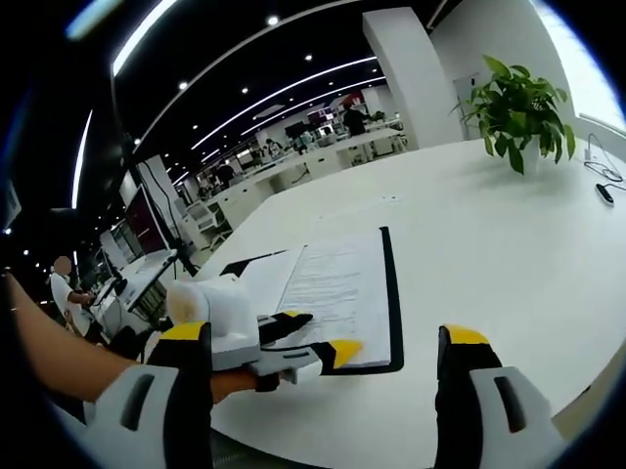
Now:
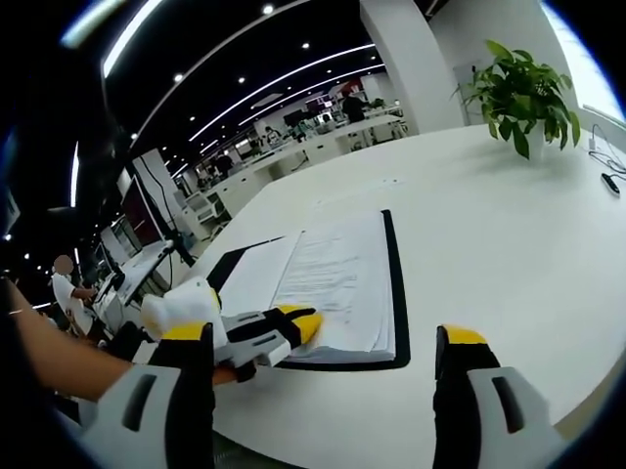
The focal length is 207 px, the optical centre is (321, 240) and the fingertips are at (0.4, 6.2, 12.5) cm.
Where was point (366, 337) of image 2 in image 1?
[366, 346]
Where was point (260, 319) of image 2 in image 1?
[270, 322]
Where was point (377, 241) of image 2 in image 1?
[375, 257]
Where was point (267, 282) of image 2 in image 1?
[271, 293]
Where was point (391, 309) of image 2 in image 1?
[387, 320]
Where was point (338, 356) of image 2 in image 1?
[340, 362]
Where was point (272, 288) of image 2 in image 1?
[276, 299]
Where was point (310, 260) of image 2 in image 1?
[312, 273]
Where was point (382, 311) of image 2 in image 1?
[380, 322]
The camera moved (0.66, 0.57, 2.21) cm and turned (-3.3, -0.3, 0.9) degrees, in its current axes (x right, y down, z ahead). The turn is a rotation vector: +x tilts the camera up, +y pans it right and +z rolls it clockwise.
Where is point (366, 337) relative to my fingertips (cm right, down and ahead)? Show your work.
Same point in image 1: (366, 346)
Lens distortion: too large to triangulate
Depth ≈ 20.3 cm
Right of the camera ≈ 5.0 cm
Down from the camera ≈ 10.5 cm
Offset = (right, down, depth) − fingertips = (5.0, 10.5, 20.3) − (0.4, 6.2, 12.5) = (4.6, 4.3, 7.8) cm
If I closed now, would that point be between the fingertips? no
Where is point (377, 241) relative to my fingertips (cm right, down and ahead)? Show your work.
Same point in image 1: (375, 257)
Lens distortion: small
Without the rotation = (375, 257) rotated by (3.3, 0.3, -0.9) degrees = (376, 244)
Disparity in y = 244 − 241 = 3 px, too small to triangulate
Depth ≈ 33.6 cm
Right of the camera ≈ 9.3 cm
Down from the camera ≈ 0.3 cm
Offset = (right, down, depth) − fingertips = (9.3, 0.3, 33.6) − (0.4, 6.2, 12.5) = (8.9, -5.9, 21.1) cm
If I closed now, would that point be between the fingertips? no
